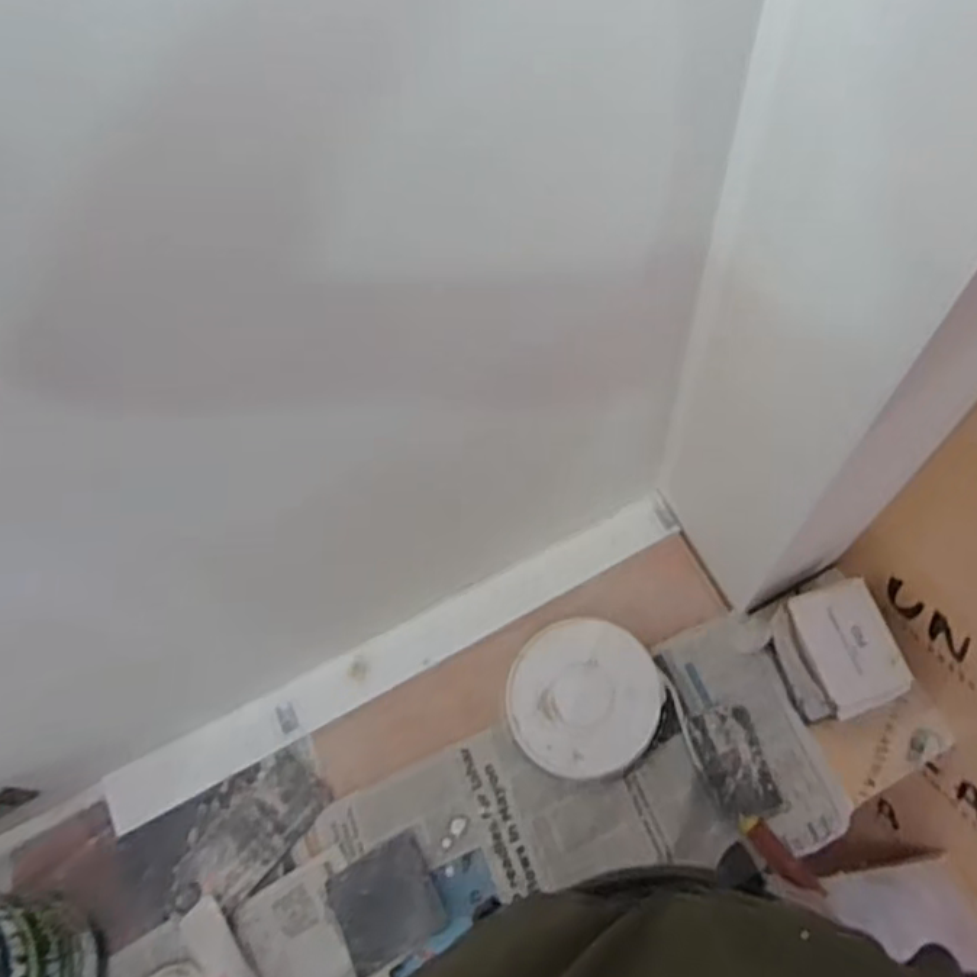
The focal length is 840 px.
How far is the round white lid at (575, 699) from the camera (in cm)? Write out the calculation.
Edges: (587, 616), (587, 782)
Actual size ≈ 18.5 cm
Apparent size = 782 - 616 = 166 px
Distance from the camera = focal length * actual size / apparent size = 840 * 18.5 / 166 = 93.6 cm
